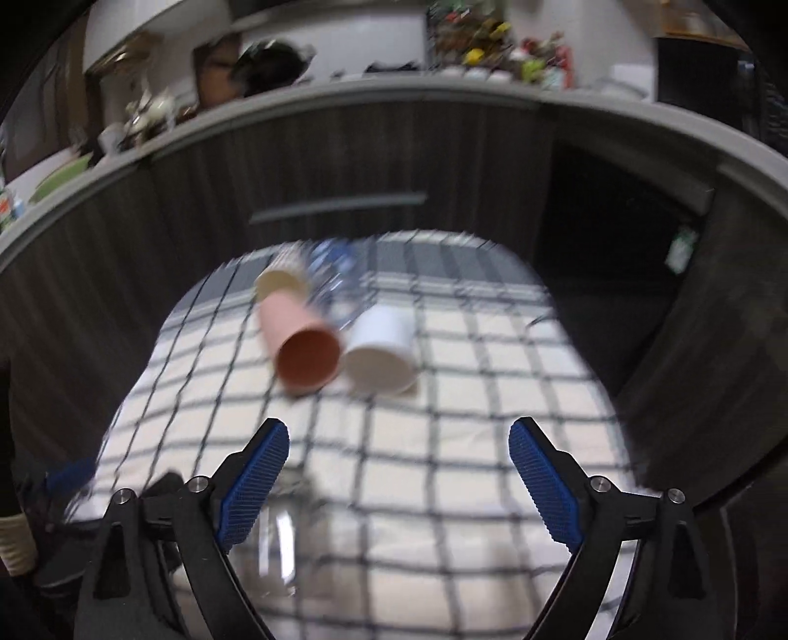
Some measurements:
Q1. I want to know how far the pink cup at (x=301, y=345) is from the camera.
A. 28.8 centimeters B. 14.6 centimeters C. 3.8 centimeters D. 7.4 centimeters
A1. A

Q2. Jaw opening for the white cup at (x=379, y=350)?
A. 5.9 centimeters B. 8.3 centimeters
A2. A

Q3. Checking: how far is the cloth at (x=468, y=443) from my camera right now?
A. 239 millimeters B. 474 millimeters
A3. A

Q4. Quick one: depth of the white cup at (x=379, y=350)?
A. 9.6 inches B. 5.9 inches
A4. A

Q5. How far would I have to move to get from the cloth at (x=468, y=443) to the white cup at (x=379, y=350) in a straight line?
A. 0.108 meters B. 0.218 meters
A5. A

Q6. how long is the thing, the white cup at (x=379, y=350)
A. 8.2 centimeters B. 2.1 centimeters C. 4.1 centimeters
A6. A

